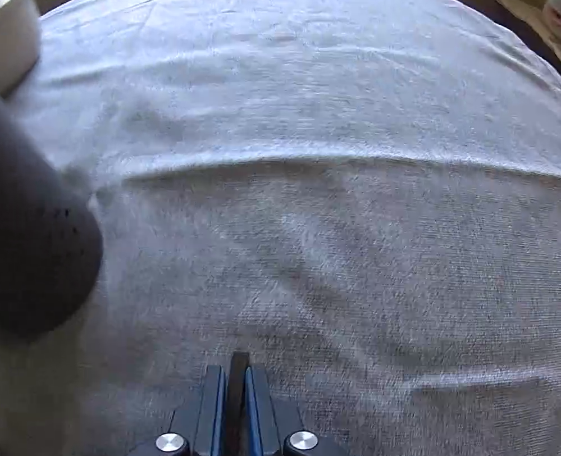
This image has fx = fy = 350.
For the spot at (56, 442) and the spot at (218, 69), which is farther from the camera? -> The spot at (218, 69)
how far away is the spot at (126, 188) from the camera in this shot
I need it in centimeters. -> ~16.5 cm
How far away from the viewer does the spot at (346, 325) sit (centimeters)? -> ~13.2 cm
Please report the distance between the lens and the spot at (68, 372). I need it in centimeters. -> ~11.9 cm
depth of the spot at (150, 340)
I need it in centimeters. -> ~12.8 cm
